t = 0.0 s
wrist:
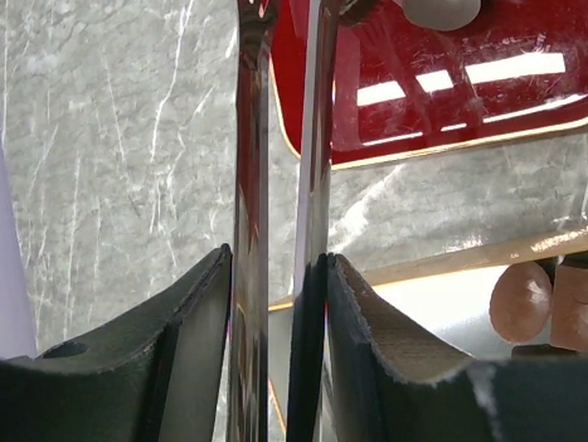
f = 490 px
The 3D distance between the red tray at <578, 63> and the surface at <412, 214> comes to 101 mm.
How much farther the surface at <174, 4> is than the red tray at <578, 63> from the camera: 125 mm.
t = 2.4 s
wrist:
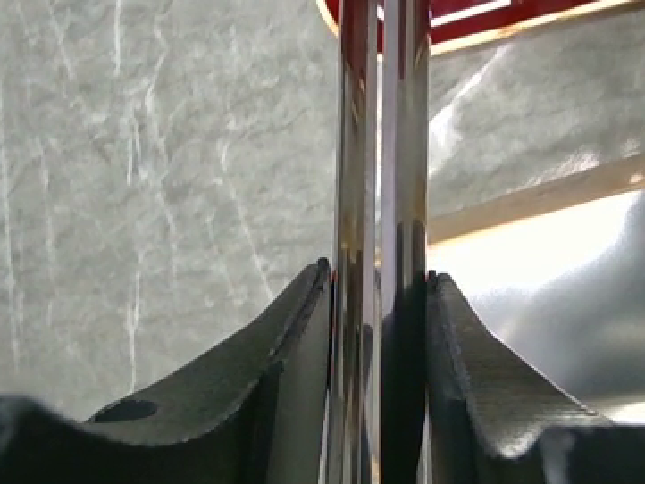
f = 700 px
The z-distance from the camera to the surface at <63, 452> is 44 mm.
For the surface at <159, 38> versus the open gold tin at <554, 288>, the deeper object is the surface at <159, 38>.
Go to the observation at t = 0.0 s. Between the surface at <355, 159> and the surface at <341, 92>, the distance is 40 mm.
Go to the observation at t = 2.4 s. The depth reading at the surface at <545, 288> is 252 mm.
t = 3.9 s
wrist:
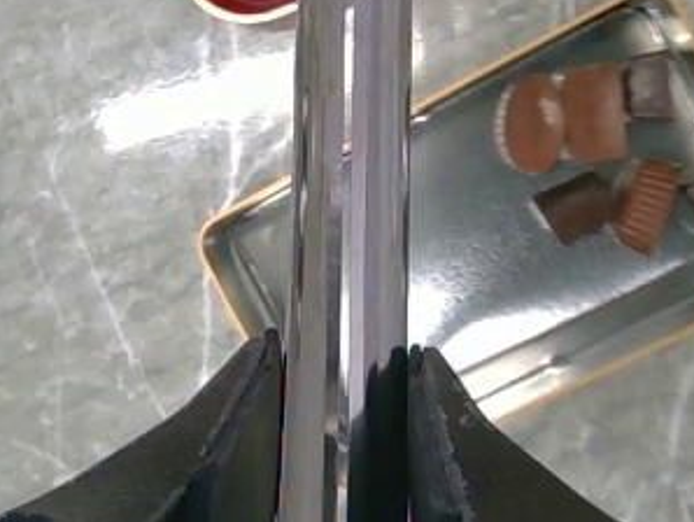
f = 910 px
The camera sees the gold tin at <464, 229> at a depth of 367 mm.
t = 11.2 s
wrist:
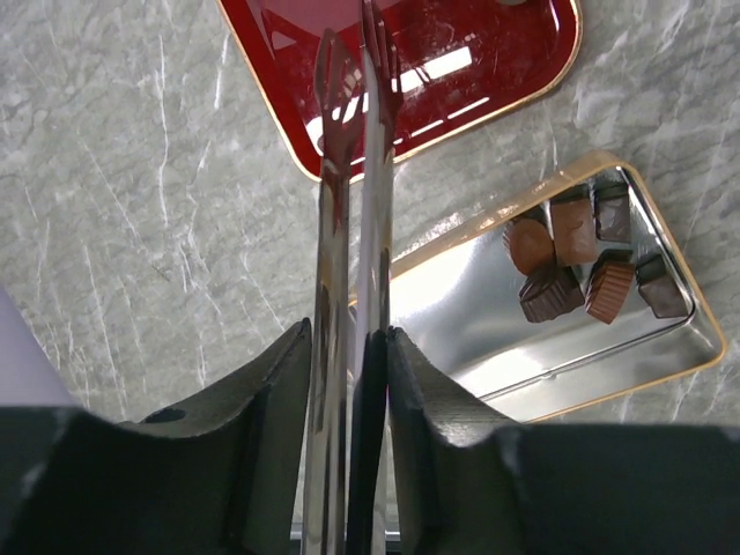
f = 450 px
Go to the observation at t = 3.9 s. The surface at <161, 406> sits 400 mm from the camera.
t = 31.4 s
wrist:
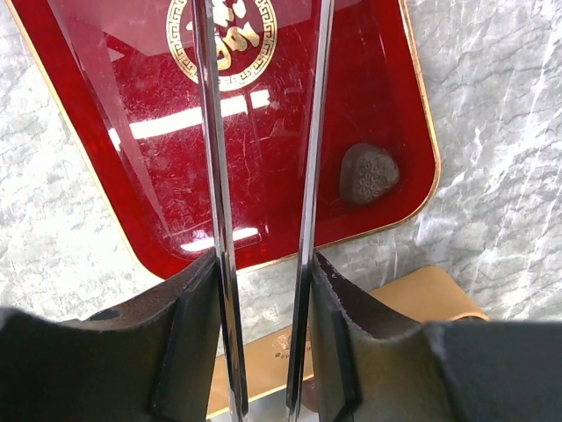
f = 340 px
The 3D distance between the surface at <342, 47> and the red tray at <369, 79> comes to 20 mm.
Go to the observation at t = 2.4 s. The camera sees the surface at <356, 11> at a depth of 161 mm.
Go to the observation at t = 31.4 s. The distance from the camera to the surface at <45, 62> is 161 mm.
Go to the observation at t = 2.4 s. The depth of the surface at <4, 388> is 508 mm.
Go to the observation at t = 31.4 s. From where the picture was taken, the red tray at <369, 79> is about 174 mm away.
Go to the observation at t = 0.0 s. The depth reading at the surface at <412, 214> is 257 mm.
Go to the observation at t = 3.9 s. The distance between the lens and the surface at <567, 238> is 339 mm.
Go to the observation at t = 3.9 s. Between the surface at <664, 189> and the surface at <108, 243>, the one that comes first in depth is the surface at <664, 189>.
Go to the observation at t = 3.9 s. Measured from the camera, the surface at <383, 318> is 134 mm away.
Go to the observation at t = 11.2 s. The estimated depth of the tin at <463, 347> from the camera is 311 mm.
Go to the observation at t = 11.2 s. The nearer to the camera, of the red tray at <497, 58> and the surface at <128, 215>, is the red tray at <497, 58>.
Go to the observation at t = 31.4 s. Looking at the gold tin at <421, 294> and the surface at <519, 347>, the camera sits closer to the surface at <519, 347>.
